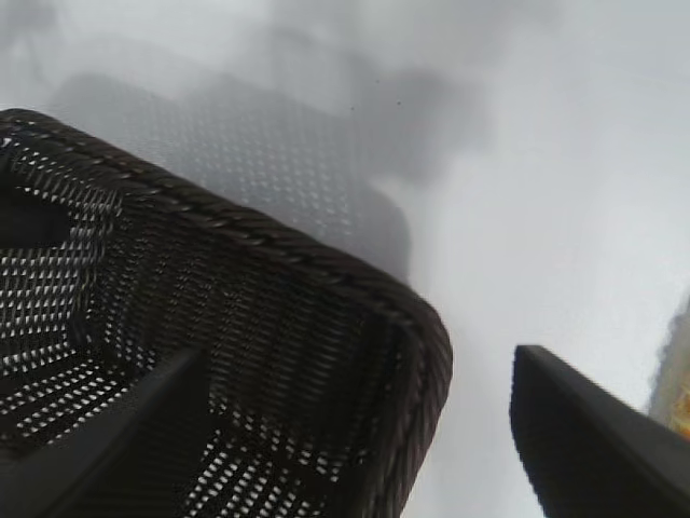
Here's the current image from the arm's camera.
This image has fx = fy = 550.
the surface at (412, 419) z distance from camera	21.2 cm.
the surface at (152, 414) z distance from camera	9.1 cm.
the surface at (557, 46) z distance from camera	29.4 cm.
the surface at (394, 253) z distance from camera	31.6 cm.
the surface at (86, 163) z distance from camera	26.5 cm.
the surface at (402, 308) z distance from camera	20.8 cm.
